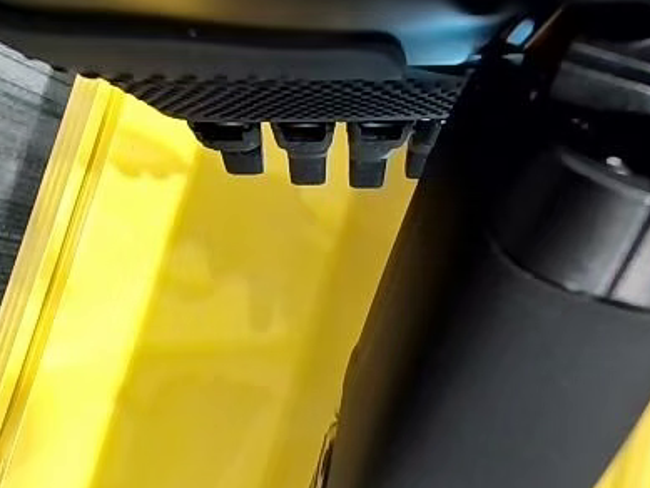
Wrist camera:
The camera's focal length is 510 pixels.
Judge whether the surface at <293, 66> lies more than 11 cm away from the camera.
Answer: No
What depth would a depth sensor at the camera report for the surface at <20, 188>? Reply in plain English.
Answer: Estimated at 48.1 cm.
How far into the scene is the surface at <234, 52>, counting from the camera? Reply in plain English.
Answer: Roughly 6.3 cm.
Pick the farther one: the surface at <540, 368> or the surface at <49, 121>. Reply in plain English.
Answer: The surface at <49, 121>, by depth.
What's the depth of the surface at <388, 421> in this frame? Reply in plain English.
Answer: I'd say 6.9 cm.
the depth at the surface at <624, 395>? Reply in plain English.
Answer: Looks like 5.9 cm.
